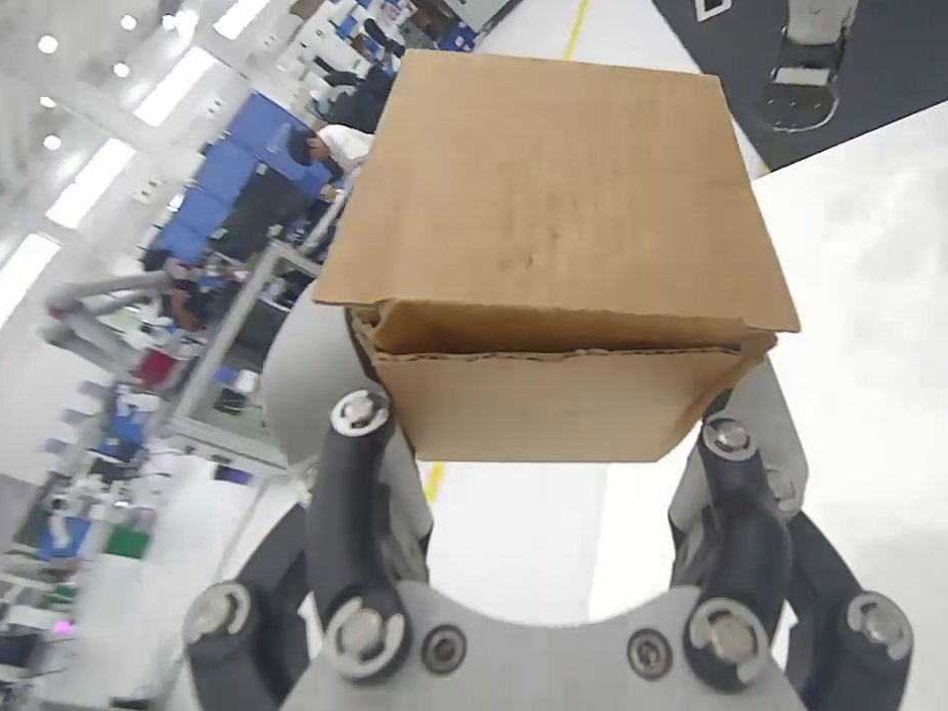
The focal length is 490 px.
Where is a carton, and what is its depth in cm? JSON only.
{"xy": [541, 258], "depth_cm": 8.4}
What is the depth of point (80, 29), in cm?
543.3
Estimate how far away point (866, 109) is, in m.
1.139
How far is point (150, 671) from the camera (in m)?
3.439
